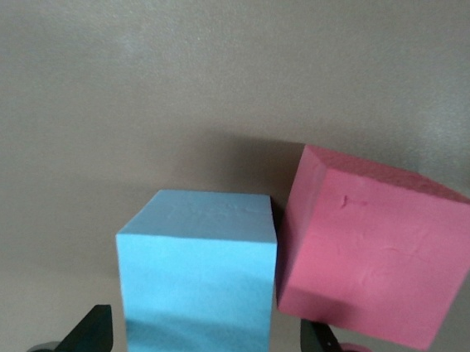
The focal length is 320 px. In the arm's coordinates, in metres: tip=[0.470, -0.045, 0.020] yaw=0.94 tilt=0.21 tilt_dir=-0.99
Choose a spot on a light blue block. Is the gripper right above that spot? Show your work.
Light blue block: pixel (196, 250)
Going straight down, the gripper lands at: (206, 323)
Gap right in the image ≈ 0.003 m
Gap up in the image ≈ 0.055 m
Image right, in the arm's axes = (cos(yaw), sin(yaw)) = (cos(0.94), sin(0.94)) = (0.590, 0.808)
Image up, in the arm's axes = (-sin(yaw), cos(yaw)) = (-0.808, 0.590)
Move = gap right × image right + gap up × image up = 0.003 × (0.590, 0.808) + 0.055 × (-0.808, 0.590) = (-0.043, 0.035) m
Goal = tip + move = (0.470, -0.045) + (-0.043, 0.035) = (0.427, -0.010) m
Distance to move = √((-0.043)² + 0.035²) = 0.055 m
Lined up (within 0.02 m)? 0.055 ≥ 0.02, so no
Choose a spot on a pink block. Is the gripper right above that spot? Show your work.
Pink block: pixel (381, 244)
Going straight down, the gripper lands at: (206, 323)
Gap right in the image ≈ 0.069 m
Gap up in the image ≈ 0.058 m
Image right, in the arm's axes = (cos(yaw), sin(yaw)) = (cos(0.94), sin(0.94)) = (0.590, 0.808)
Image up, in the arm's axes = (-sin(yaw), cos(yaw)) = (-0.808, 0.590)
Move = gap right × image right + gap up × image up = 0.069 × (0.590, 0.808) + 0.058 × (-0.808, 0.590) = (-0.006, 0.090) m
Goal = tip + move = (0.470, -0.045) + (-0.006, 0.090) = (0.464, 0.045) m
Distance to move = √((-0.006)² + 0.090²) = 0.090 m
Lined up (within 0.02 m)? 0.090 ≥ 0.02, so no
